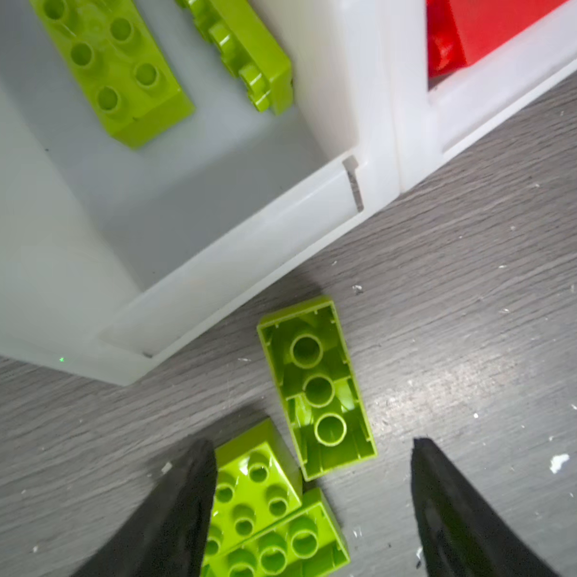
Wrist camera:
Operator: Which way should a wrist camera swing, left or right, to re-center its view from the lime green lego at <97, 31> to the lime green studded plastic brick at <303, 341>?
Robot: right
Operator: Should someone behind the camera, looking the same way, grab the lime green lego at <97, 31> with their right or left hand if they want to reach across their body?
Robot: right
